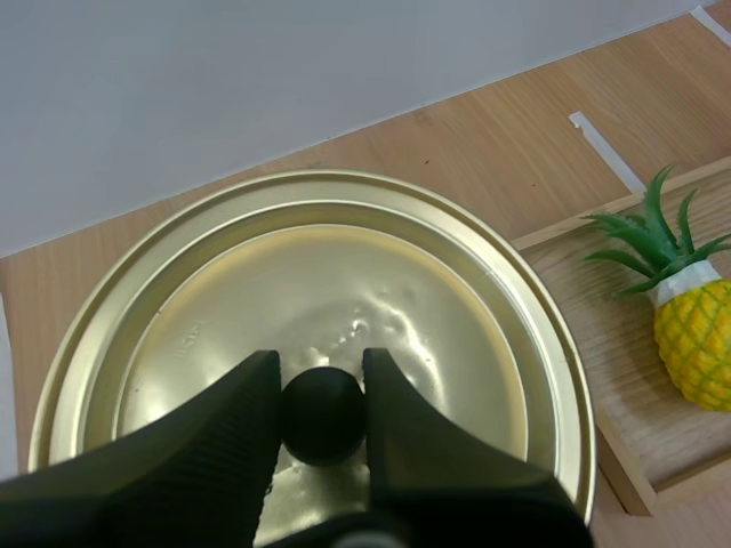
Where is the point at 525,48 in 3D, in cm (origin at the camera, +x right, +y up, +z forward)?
(12.4, 18.2, 35.8)

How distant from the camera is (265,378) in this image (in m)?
0.109

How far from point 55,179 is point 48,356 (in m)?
0.116

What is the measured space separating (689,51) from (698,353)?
30.4 centimetres

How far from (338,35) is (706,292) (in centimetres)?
25.6

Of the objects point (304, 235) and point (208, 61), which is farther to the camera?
point (208, 61)

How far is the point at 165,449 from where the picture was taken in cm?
6.6

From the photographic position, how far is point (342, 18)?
272mm

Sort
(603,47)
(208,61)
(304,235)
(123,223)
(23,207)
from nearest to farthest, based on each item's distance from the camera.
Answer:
1. (304,235)
2. (208,61)
3. (23,207)
4. (123,223)
5. (603,47)

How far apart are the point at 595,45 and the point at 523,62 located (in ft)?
0.246

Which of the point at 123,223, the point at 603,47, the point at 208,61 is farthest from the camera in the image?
the point at 603,47

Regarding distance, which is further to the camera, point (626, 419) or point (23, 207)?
point (23, 207)

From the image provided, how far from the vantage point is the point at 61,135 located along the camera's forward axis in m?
0.264

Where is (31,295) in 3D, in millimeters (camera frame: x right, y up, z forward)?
(-241, -16, 309)

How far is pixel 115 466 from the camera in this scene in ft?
0.198

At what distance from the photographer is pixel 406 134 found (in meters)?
0.355

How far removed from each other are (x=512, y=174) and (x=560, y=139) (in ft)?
0.172

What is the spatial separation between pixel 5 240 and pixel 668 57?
54.4 cm

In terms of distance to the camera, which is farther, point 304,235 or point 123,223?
point 123,223

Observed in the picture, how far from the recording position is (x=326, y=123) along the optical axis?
13.51 inches

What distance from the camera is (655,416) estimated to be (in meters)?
0.245

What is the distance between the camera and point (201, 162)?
0.326 m

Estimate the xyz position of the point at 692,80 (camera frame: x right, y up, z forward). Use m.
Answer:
(0.265, 0.159, 0.365)
